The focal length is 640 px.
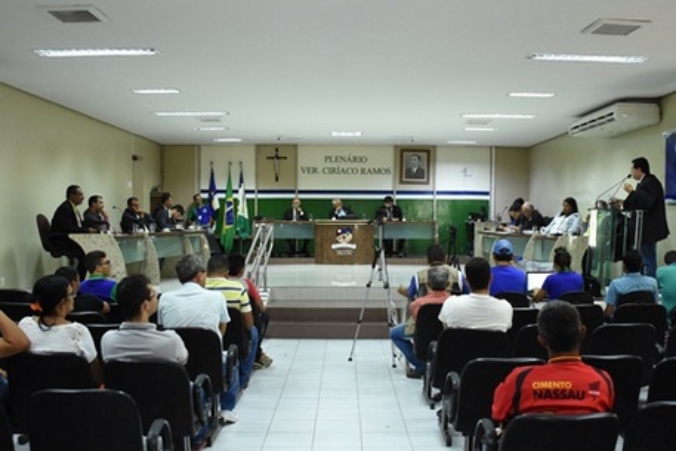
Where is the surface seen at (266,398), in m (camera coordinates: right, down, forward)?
(-0.57, 1.39, 5.14)

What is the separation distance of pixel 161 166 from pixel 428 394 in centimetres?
1317

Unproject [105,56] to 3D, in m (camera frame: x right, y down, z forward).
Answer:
(-2.45, -1.78, 6.97)

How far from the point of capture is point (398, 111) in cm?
1052

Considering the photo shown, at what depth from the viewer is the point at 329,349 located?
706 centimetres

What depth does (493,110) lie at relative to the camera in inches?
401

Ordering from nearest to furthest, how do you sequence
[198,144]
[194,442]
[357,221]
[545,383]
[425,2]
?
[545,383] < [194,442] < [425,2] < [357,221] < [198,144]

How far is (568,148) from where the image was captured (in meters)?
13.0

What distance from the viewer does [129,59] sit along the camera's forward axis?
23.2 feet

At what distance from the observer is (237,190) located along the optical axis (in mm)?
16024

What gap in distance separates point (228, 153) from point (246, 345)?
11.8m

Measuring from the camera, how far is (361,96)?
362 inches

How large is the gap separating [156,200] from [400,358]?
33.2 ft

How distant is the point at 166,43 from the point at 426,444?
451 centimetres

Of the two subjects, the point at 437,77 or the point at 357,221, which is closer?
the point at 437,77

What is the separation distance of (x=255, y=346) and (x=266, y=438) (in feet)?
3.92

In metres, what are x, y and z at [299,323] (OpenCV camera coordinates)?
(-0.47, 1.20, 7.89)

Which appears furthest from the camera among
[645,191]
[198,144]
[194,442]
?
[198,144]

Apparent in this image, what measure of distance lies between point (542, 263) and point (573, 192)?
335cm

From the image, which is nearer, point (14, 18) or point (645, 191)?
point (14, 18)

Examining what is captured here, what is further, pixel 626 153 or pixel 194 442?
pixel 626 153

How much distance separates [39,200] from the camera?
977 cm

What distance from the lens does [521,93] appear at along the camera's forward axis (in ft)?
28.7
